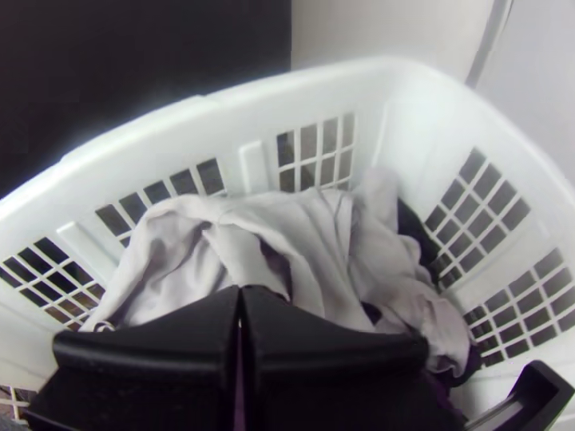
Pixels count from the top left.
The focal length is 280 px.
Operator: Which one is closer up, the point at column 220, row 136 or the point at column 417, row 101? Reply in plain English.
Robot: The nearer to the camera, of the point at column 220, row 136 and the point at column 417, row 101, is the point at column 220, row 136.
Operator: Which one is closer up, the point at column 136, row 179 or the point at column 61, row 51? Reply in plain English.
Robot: The nearer to the camera, of the point at column 136, row 179 and the point at column 61, row 51, is the point at column 136, row 179.
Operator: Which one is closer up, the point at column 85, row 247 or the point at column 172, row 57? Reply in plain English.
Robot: The nearer to the camera, of the point at column 85, row 247 and the point at column 172, row 57, is the point at column 85, row 247.
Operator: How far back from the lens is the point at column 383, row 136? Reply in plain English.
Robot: Seen from the camera, the point at column 383, row 136 lies at a depth of 263 millimetres.
